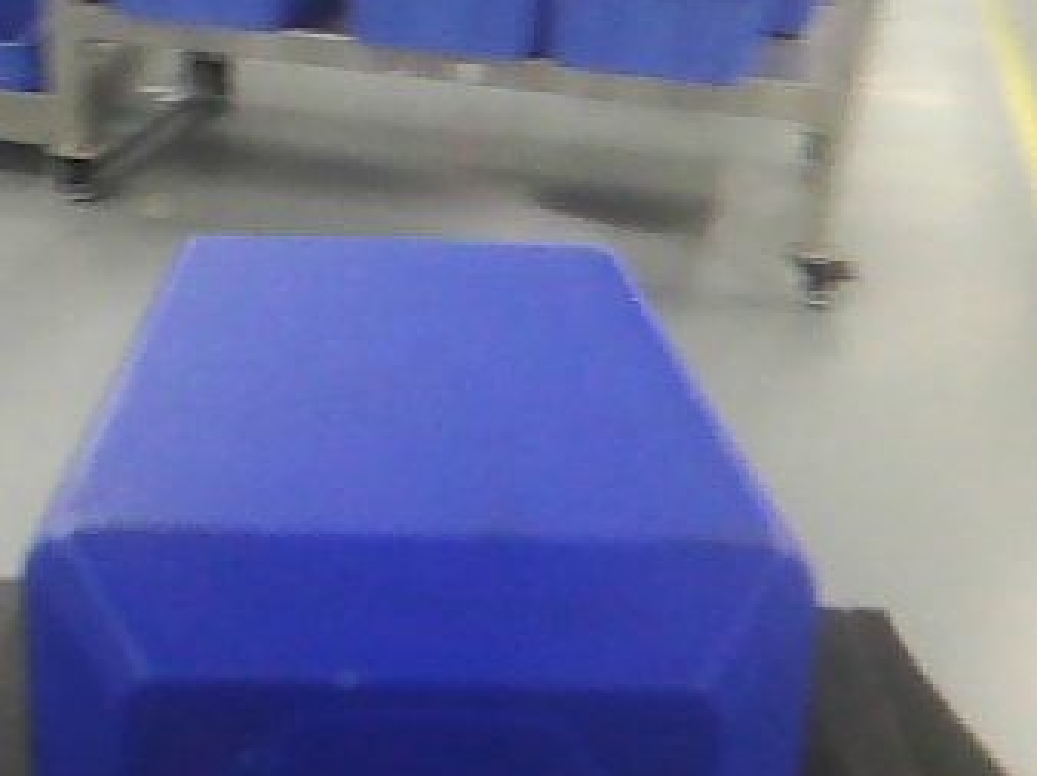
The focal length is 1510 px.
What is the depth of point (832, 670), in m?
0.099
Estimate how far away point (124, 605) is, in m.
0.080
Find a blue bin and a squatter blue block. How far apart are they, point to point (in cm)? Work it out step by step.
Blue bin: at (670, 7), depth ≈ 227.2 cm
Squatter blue block: at (424, 605), depth ≈ 8.1 cm
Offset across the image ≈ 73.1 cm
Depth offset = 227.2 - 8.1 = 219.1 cm
Straight-line distance = sqrt(offset across the image^2 + depth offset^2) = sqrt(73.1^2 + 219.1^2) = 231.0 cm
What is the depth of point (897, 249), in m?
2.703
